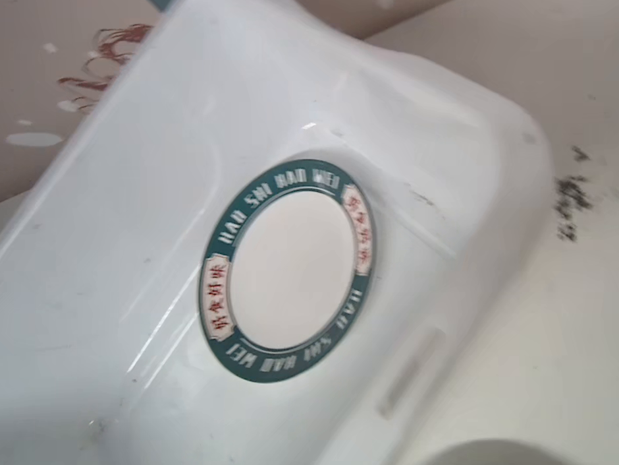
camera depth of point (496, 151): 6.7 inches.
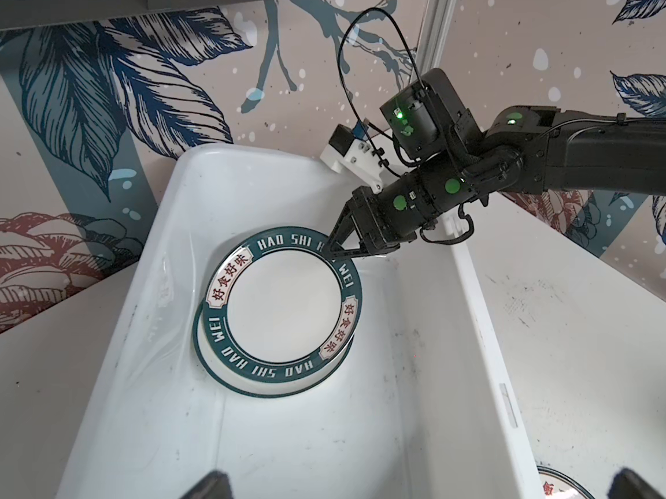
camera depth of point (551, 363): 19.9 inches.
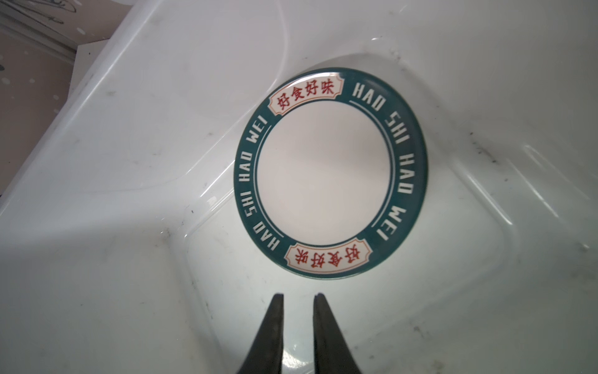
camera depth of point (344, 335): 7.7 inches.
